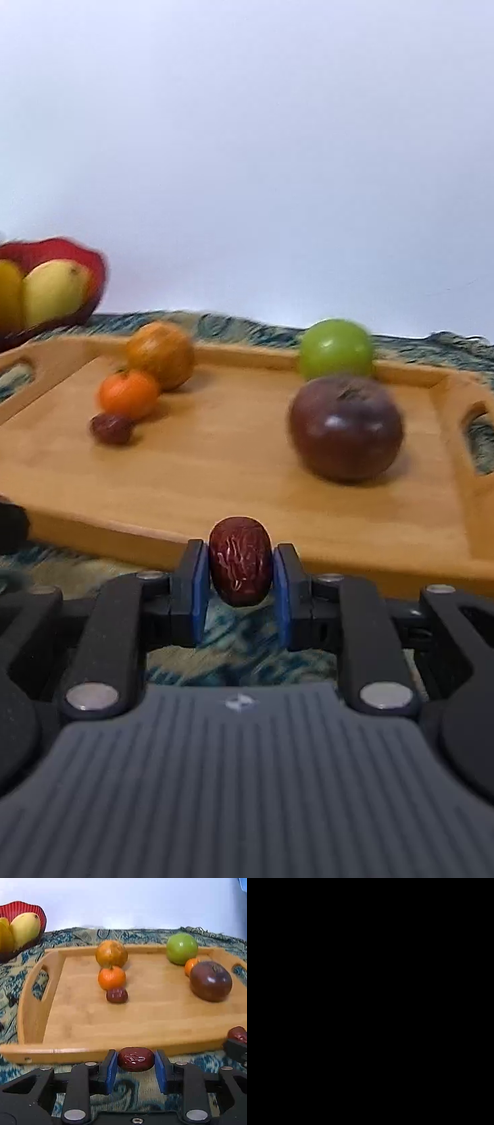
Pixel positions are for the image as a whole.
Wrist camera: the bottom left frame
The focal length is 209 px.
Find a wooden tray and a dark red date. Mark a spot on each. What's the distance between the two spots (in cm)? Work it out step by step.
Wooden tray: at (138, 1024), depth ≈ 25.1 cm
Dark red date: at (116, 996), depth ≈ 27.0 cm
Offset across the image ≈ 4.4 cm
Depth offset = 27.0 - 25.1 = 1.9 cm
Total distance = sqrt(offset across the image^2 + depth offset^2) = sqrt(4.4^2 + 1.9^2) = 4.8 cm
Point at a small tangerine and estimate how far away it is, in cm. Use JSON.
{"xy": [111, 978], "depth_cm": 28.7}
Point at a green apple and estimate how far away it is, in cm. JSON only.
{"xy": [181, 948], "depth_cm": 35.2}
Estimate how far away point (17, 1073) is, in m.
0.192
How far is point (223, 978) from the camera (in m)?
0.275
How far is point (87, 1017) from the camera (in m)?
0.256
